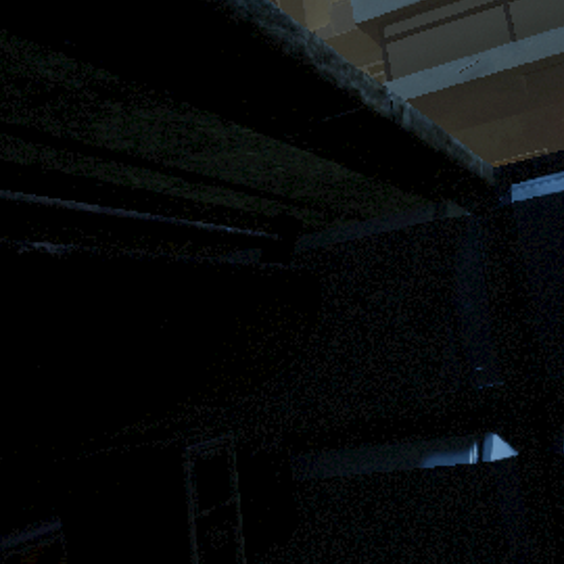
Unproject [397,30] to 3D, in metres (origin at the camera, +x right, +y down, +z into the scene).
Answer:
(2.48, -5.40, 13.47)

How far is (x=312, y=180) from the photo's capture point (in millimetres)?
2822

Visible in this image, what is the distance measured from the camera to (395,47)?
13.5 meters

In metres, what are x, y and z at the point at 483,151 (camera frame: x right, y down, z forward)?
(4.82, -3.12, 15.07)

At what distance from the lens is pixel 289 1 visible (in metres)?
18.0

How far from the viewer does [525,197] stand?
2.50 meters

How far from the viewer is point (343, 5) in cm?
1730

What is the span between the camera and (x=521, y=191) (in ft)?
8.33

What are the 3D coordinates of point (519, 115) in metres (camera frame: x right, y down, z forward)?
(5.57, -3.90, 14.61)

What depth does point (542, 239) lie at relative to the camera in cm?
245

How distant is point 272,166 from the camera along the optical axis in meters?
2.54

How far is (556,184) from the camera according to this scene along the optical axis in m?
2.45
